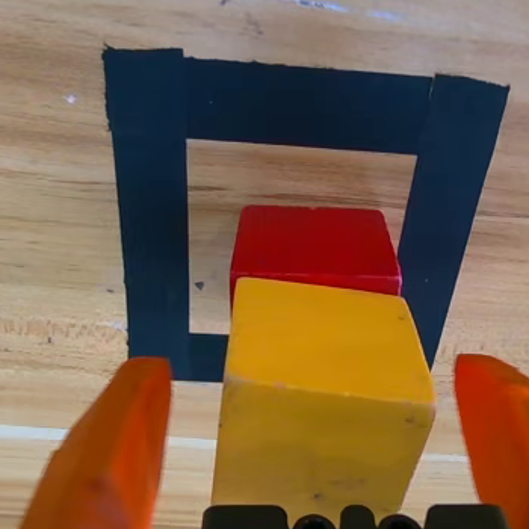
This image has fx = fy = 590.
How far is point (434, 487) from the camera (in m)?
0.233
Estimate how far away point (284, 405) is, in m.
0.110
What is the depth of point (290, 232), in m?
0.153
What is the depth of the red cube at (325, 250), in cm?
14.8
